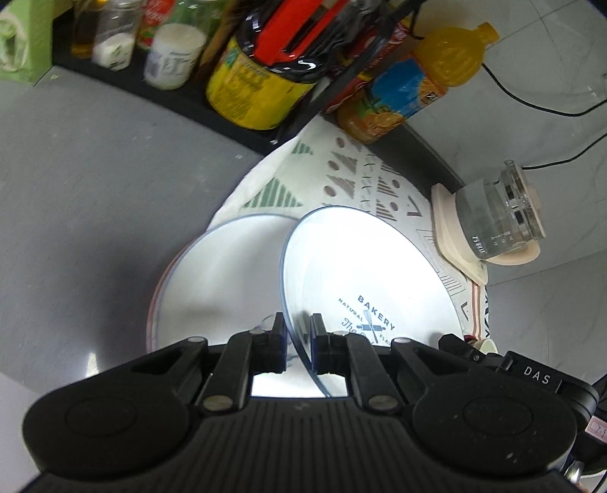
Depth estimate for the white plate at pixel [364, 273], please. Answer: 20.0 cm.
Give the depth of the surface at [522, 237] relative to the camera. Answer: 36.7 cm.
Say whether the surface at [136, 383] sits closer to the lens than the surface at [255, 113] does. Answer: Yes.
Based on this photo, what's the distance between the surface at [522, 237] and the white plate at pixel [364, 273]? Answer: 37.2 cm.
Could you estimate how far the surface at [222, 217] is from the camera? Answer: 23.1 cm.
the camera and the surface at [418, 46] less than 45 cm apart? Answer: Yes.
